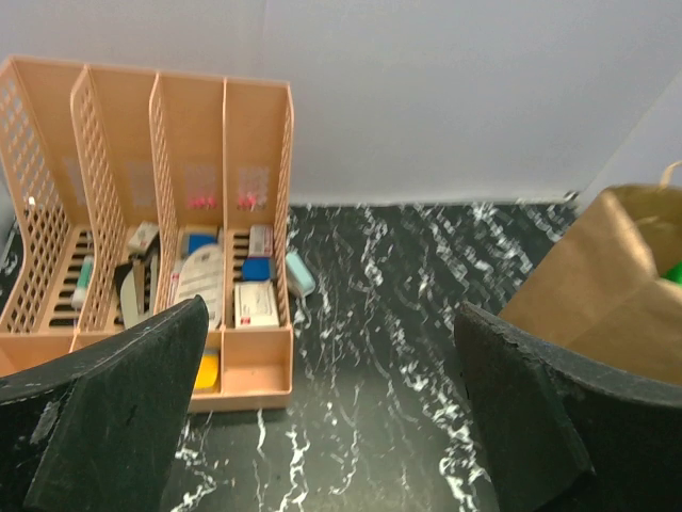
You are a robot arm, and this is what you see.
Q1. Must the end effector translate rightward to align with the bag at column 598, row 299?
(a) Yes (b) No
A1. (a)

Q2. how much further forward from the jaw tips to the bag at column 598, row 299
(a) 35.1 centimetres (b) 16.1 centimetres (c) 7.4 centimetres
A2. (b)

